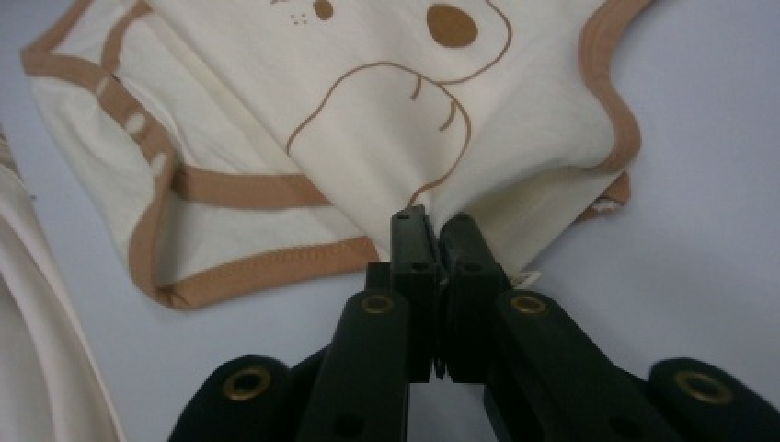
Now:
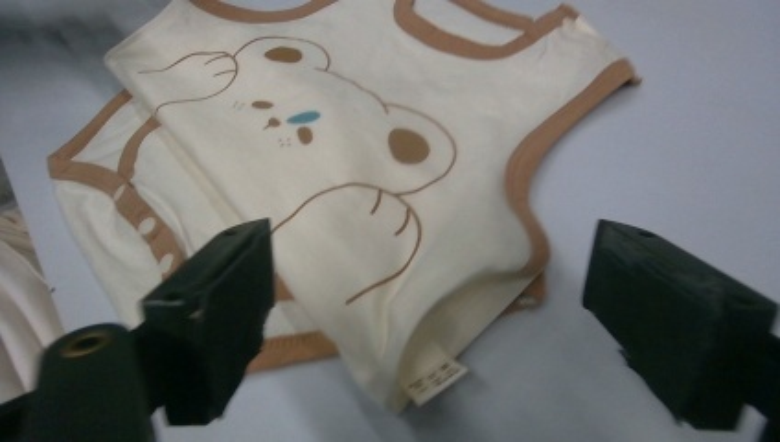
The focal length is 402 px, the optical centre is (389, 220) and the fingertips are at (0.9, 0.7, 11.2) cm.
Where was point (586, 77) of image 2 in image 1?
out of view
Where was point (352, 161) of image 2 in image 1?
[384, 37]
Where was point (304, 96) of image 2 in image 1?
out of view
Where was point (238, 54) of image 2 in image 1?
out of view
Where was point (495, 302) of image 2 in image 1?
[570, 206]
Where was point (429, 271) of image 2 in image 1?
[486, 167]
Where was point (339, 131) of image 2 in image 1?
[365, 4]
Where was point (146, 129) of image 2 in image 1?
[131, 16]
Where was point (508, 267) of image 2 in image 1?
[586, 158]
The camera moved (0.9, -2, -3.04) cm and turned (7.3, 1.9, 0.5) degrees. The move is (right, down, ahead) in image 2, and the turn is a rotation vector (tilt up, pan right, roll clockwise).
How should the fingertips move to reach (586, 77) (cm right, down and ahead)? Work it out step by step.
Same point in image 1: out of view, so can't triangulate
Estimated depth ≈ 21.4 cm
Right of the camera = (x - centre x) · depth / focal length = (586 - 389) · 21.4 / 402 = 10.5 cm
Down from the camera = (y - centre y) · depth / focal length = (77 - 220) · 21.4 / 402 = -7.6 cm
Offset = (right, down, depth) - fingertips = (10.5, -7.6, 21.4) - (0.9, 0.7, 11.2) = (9.6, -8.3, 10.2) cm
Is that point where the fingertips would close? no
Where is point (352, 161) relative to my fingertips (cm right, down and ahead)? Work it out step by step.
Same point in image 1: (384, 37)
Lens distortion: small
Corrected for the turn = (384, 37) rotated by (-7.3, -1.9, -0.5) degrees = (370, 96)
Shift in y = 96 - 161 = -65 px
Pixels from centre = 96 - 220 = -124 px
Depth = (focal length · move down - pixels from centre · move ahead) / shift = (402 · (-2) - (-124) · (-3.04)) / (-65) = (-804 - 376.96) / (-65) = -1180.96 / (-65) = 18.2 cm
Right of the camera = (x - centre x) · depth / focal length = (352 - 389) · 18.2 / 402 = -1.7 cm
Down from the camera = (y - centre y) · depth / focal length = (161 - 220) · 18.2 / 402 = -2.7 cm
Offset = (right, down, depth) - fingertips = (-1.7, -2.7, 18.2) - (0.9, 0.7, 11.2) = (-2.6, -3.4, 7.0) cm
Is that point where the fingertips would close? no
